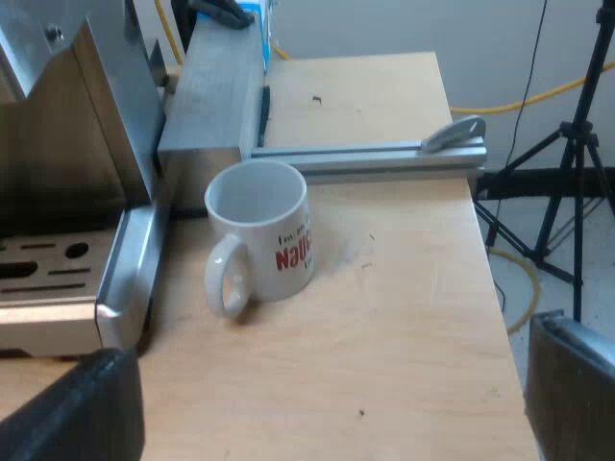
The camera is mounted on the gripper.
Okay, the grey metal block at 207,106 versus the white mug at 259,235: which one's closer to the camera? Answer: white mug
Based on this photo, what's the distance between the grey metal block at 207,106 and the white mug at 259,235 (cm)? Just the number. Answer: 20.8
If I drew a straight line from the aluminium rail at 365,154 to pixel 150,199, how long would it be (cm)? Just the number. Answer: 21.8
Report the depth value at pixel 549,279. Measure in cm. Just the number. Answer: 140.0
